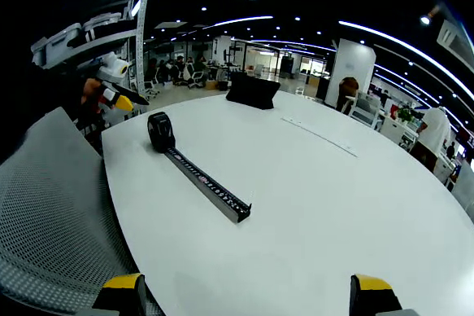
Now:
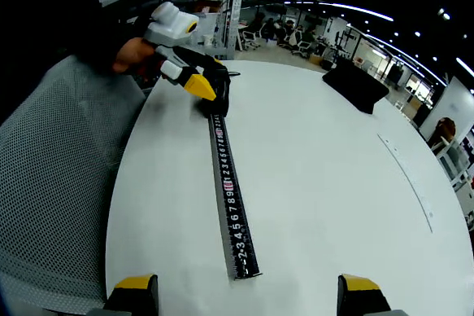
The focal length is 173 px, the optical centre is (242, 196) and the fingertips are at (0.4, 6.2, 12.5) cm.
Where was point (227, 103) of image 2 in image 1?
[173, 138]
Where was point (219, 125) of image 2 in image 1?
[175, 153]
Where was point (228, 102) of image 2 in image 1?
[173, 137]
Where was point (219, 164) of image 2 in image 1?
[190, 172]
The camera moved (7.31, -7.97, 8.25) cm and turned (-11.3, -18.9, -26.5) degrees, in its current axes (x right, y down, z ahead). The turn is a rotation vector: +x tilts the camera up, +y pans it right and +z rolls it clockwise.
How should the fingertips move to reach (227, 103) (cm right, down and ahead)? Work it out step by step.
Same point in image 1: (173, 138)
Lens distortion: too large to triangulate
Depth ≈ 26.2 cm
Right of the camera ≈ -2.6 cm
Down from the camera ≈ -15.8 cm
From the fingertips = (right, down, depth) − fingertips = (-2.6, -15.8, 26.2) − (0.4, 6.2, 12.5) = (-3.0, -22.0, 13.7) cm
Between the fingers? no
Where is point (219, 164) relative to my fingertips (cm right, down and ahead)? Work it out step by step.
Same point in image 1: (190, 172)
Lens distortion: small
Corrected for the turn = (190, 172) rotated by (11.3, 18.9, 26.5) degrees = (270, 130)
Disparity in x = 270 − 219 = 51 px
Pixels from centre = 270 − 242 = 28 px
Depth = (focal length × move right − pixels from centre × move ahead) ÷ disparity = (173 × 7.31 − 28 × 8.25) ÷ 51 = (1264.63 − 231) ÷ 51 = 1033.63 ÷ 51 = 20.3 cm
Right of the camera = (x − centre x) × depth ÷ focal length = (219 − 242) × 20.3 ÷ 173 = -2.7 cm
Down from the camera = (y − centre y) × depth ÷ focal length = (164 − 196) × 20.3 ÷ 173 = -3.8 cm
From the fingertips = (right, down, depth) − fingertips = (-2.7, -3.8, 20.3) − (0.4, 6.2, 12.5) = (-3.1, -10.0, 7.8) cm
Between the fingers? no
